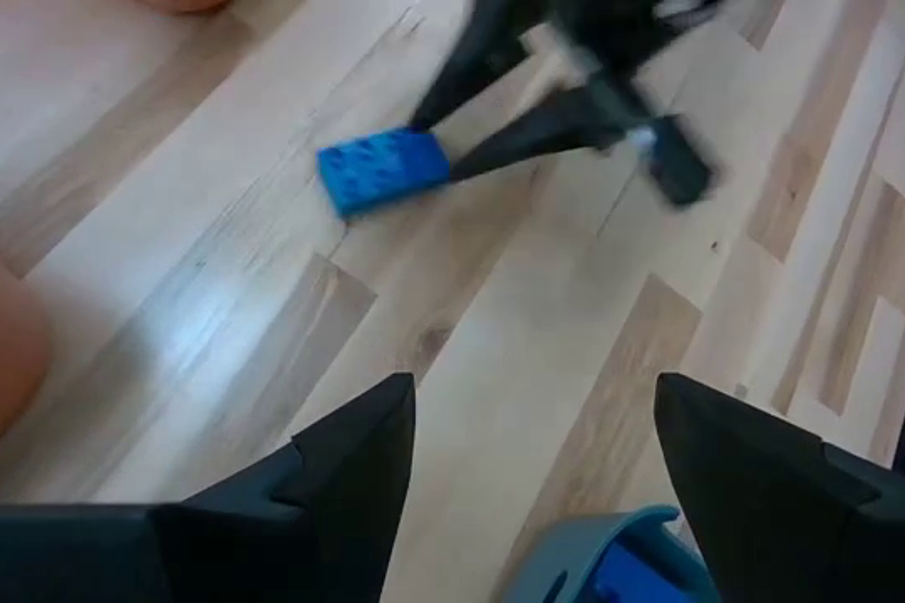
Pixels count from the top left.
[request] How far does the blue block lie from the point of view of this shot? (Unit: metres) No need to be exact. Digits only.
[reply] 0.28
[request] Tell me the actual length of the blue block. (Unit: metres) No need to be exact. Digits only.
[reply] 0.06
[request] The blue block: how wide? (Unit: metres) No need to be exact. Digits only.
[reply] 0.04
